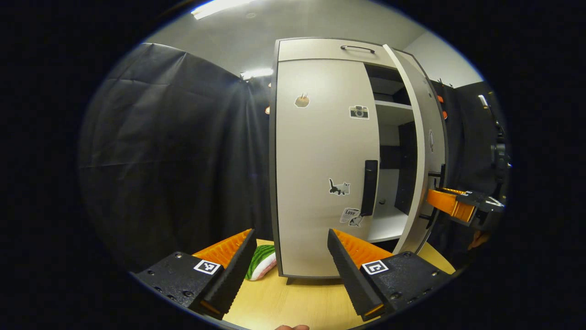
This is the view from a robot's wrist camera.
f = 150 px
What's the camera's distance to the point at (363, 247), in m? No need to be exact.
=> 0.10 m
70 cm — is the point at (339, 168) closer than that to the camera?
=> Yes
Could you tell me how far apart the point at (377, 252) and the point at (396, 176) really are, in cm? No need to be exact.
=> 66 cm
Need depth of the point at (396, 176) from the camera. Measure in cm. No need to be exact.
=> 58 cm
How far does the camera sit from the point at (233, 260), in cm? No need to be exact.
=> 8 cm
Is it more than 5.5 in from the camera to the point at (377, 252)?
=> No
